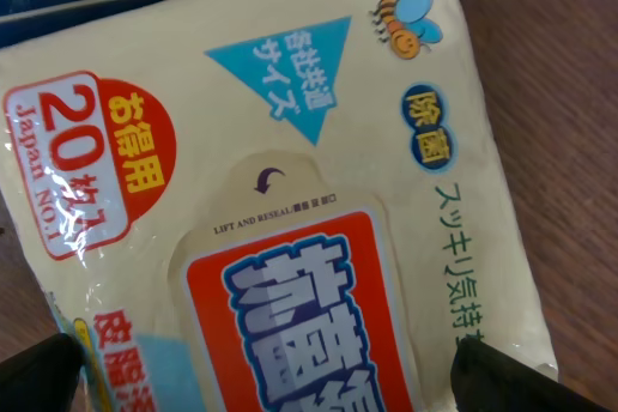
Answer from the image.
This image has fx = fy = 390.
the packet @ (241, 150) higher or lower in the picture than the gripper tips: higher
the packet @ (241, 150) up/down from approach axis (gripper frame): up by 5 cm
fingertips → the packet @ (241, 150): 5 cm
